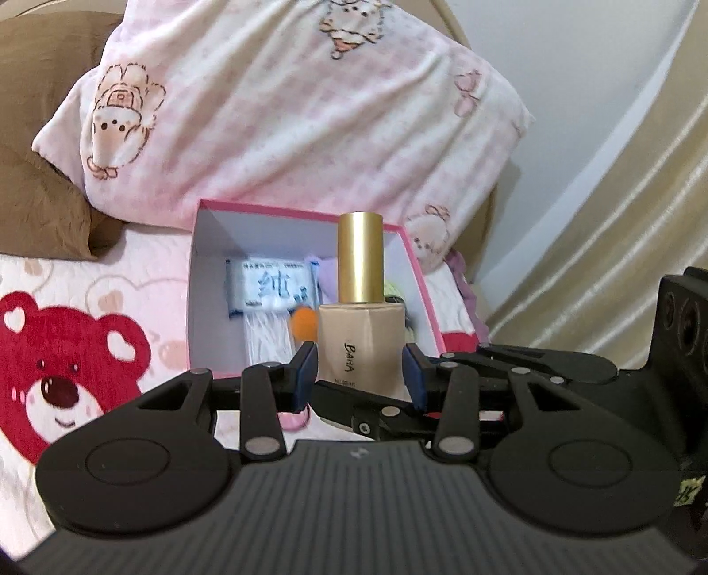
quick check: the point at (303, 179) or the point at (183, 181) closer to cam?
the point at (183, 181)
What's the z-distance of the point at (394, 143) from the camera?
about 419 millimeters
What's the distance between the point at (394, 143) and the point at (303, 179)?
about 131 millimeters
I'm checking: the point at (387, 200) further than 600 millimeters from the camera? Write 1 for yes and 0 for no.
0
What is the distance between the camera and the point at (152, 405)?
about 73 millimeters
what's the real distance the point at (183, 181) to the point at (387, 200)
about 280 millimeters
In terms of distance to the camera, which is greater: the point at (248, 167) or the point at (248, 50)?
the point at (248, 167)
